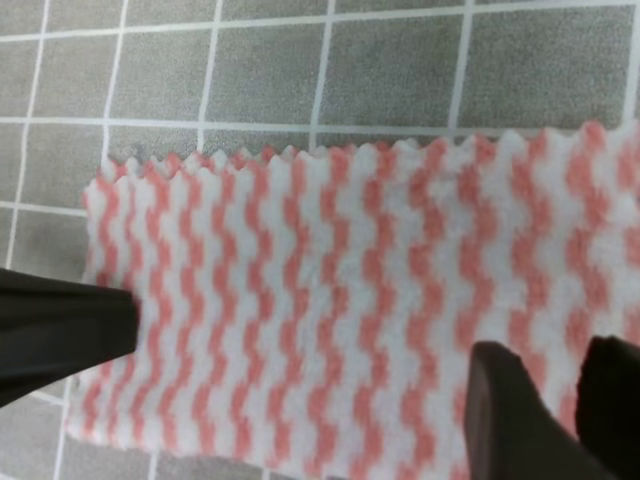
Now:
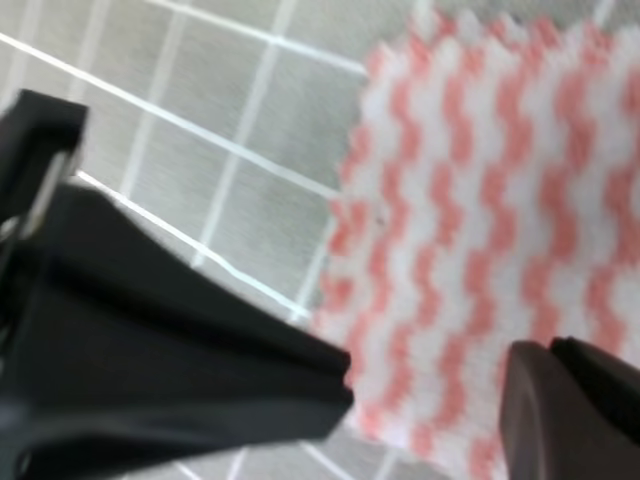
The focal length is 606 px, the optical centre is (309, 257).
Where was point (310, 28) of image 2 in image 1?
[42, 191]
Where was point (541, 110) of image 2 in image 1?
[182, 211]
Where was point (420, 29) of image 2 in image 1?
[107, 177]
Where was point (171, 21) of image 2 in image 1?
out of view
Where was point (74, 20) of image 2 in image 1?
out of view
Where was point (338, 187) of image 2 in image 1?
hidden
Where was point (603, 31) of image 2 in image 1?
[204, 156]
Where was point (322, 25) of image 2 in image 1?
[49, 188]
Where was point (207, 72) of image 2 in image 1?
out of view
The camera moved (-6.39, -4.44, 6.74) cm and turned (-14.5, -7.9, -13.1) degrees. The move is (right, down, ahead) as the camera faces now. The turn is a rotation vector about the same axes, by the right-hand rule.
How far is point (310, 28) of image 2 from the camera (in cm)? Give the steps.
Match in image 1: (42, 191)
Lens distortion: small
Without the rotation = (42, 191) rotated by (14.5, 7.9, 13.1) degrees = (161, -16)
Parallax in x = 161 - 310 = -149 px
Pixels from centre = 161 - 309 = -148 px
Depth = (focal length * move right - pixels from centre * move ahead) / parallax = (606 * (-6.39) - (-148) * 6.74) / (-149) = (-3872.34 - (-997.52)) / (-149) = -2874.82 / (-149) = 19.3 cm
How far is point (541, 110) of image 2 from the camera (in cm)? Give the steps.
Match in image 1: (182, 211)
Lens distortion: small
Without the rotation = (182, 211) rotated by (14.5, 7.9, 13.1) degrees = (294, 34)
Parallax in x = 294 - 541 = -247 px
Pixels from centre = 294 - 309 = -15 px
Depth = (focal length * move right - pixels from centre * move ahead) / parallax = (606 * (-6.39) - (-15) * 6.74) / (-247) = (-3872.34 - (-101.1)) / (-247) = -3771.24 / (-247) = 15.3 cm
